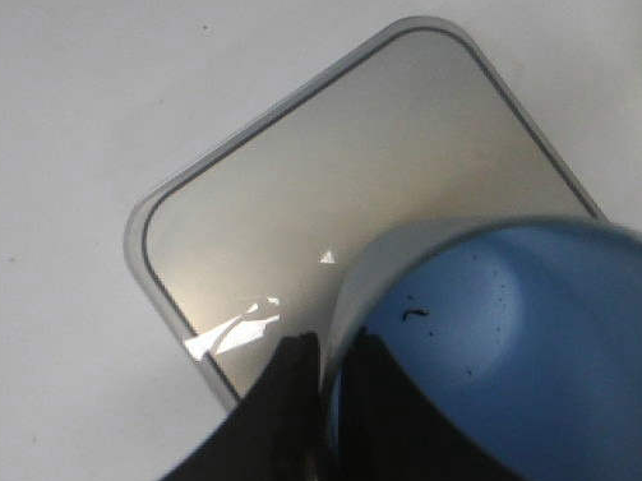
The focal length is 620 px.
Q: Find the real distance, not the image one, between pixel (254, 456) and pixel (319, 425).
A: 3.2cm
Q: Check which of pixel (489, 421) and pixel (5, 176) is farther from the camera.
A: pixel (5, 176)
Q: Has pixel (193, 29) got more than 40cm of space between it and the camera?
A: nope
Q: Work out how far pixel (319, 425) is from the camera's viewpoint.
A: 10.5cm
Q: Is it pixel (254, 456) or pixel (369, 128) that's farther from the camera?
A: pixel (369, 128)
Q: How far does the camera sit from pixel (160, 380)?
A: 24.2cm
Q: Measure pixel (193, 29) to pixel (160, 380), straight line.
A: 13.9cm
